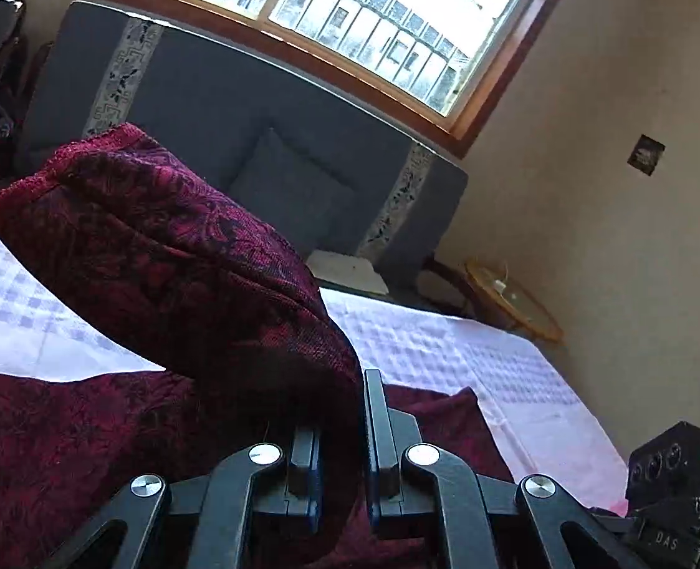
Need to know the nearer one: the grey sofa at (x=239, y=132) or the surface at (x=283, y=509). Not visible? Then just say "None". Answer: Comparing the grey sofa at (x=239, y=132) and the surface at (x=283, y=509), the smaller distance from the camera belongs to the surface at (x=283, y=509).
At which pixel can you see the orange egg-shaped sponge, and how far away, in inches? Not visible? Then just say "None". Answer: None
